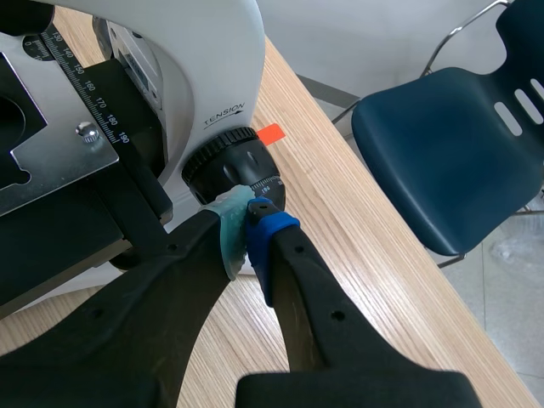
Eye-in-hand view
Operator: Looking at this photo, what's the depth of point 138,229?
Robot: 135 mm
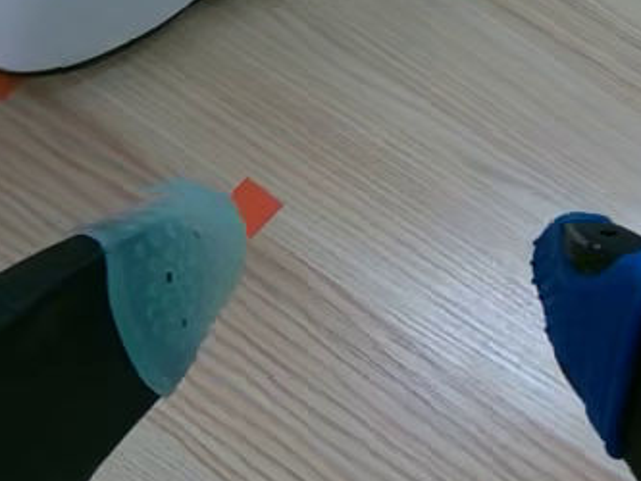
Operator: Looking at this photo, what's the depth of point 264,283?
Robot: 292 mm
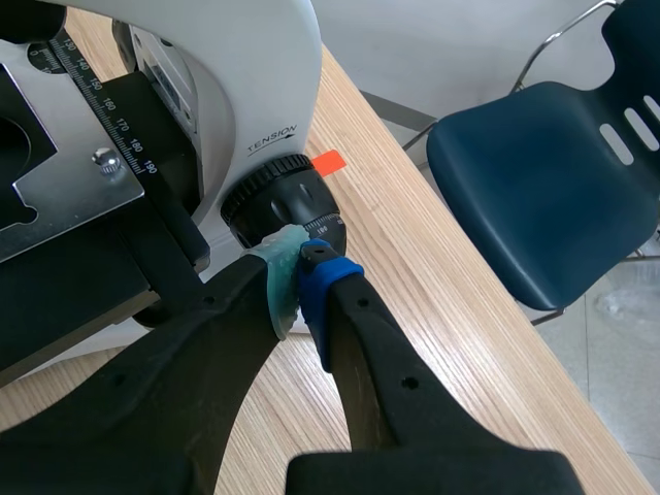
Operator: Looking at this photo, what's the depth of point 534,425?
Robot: 347 mm
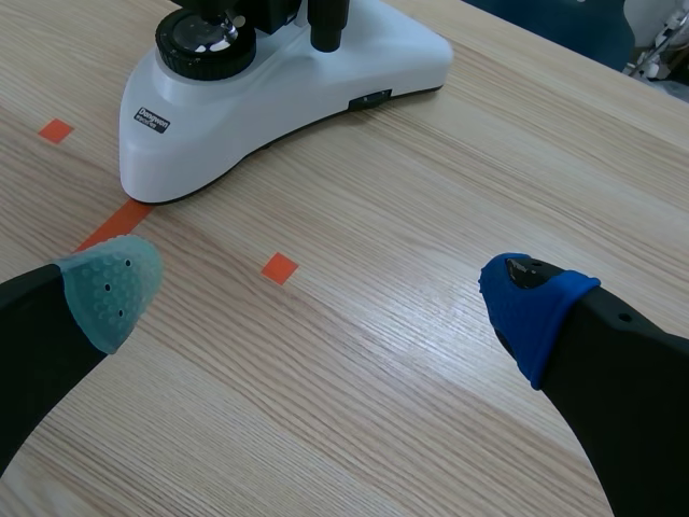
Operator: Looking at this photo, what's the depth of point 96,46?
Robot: 374 mm
